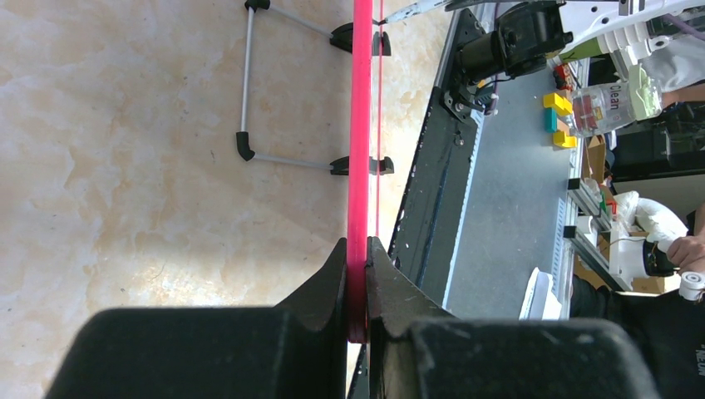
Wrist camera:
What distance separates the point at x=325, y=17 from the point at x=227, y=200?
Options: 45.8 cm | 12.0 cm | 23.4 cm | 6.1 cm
23.4 cm
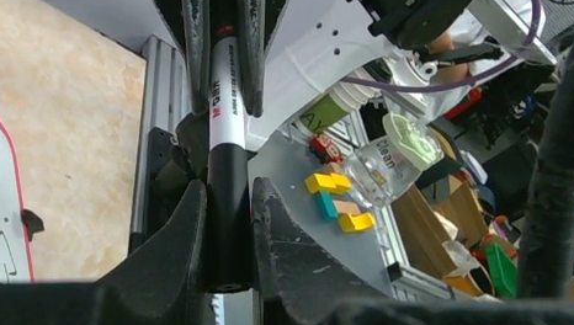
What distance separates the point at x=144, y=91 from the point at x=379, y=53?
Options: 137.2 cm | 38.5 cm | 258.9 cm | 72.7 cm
38.5 cm
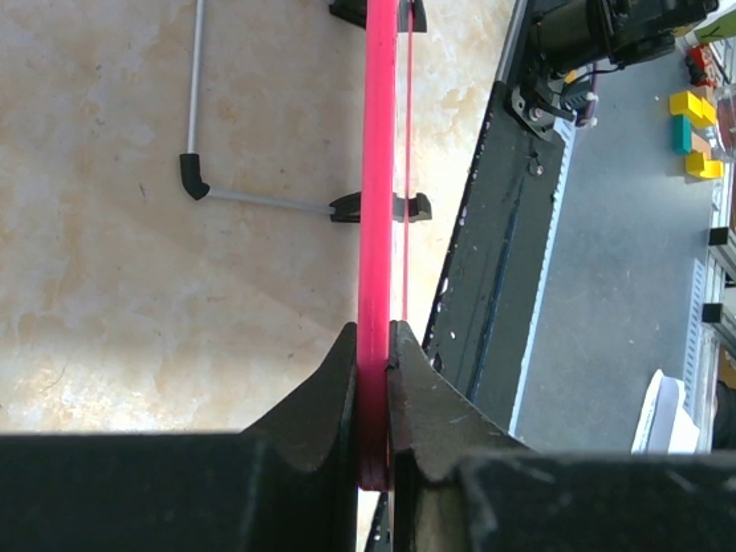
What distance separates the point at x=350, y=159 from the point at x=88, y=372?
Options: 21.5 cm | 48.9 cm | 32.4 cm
21.5 cm
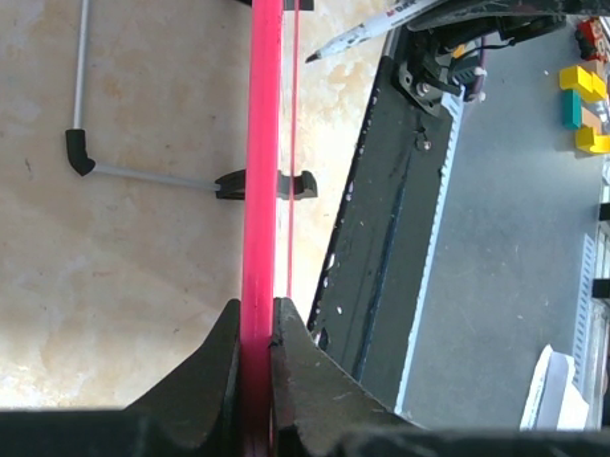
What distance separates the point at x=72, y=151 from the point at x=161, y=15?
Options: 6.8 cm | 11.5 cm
11.5 cm
